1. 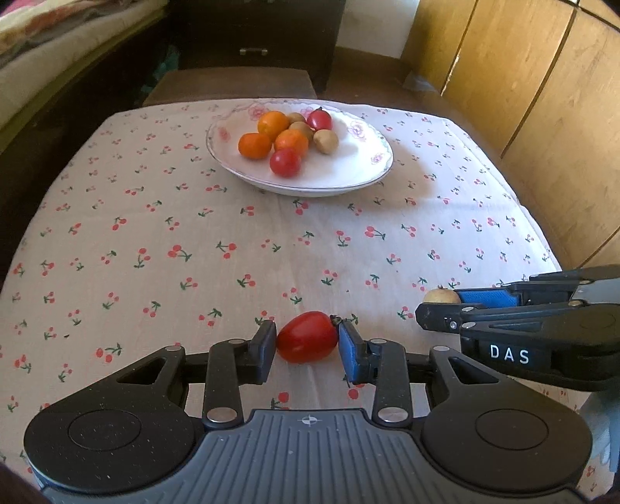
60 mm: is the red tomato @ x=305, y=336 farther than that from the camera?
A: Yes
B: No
A

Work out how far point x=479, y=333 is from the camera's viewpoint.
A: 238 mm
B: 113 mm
B

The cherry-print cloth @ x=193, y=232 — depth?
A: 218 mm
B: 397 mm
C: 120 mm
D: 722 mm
A

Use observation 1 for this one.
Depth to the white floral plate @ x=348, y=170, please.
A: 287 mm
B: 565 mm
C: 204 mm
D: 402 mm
A

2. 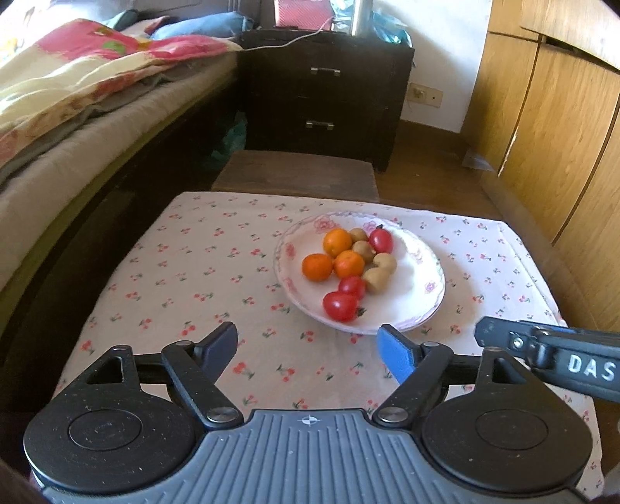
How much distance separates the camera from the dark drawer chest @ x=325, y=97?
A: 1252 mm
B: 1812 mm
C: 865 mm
C

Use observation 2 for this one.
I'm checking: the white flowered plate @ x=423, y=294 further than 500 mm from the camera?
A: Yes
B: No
B

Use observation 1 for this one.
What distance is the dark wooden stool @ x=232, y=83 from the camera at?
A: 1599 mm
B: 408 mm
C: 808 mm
B

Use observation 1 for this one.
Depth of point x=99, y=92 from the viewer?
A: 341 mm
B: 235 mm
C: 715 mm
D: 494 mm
A

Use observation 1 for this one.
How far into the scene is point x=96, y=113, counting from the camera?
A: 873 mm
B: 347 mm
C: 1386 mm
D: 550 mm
B

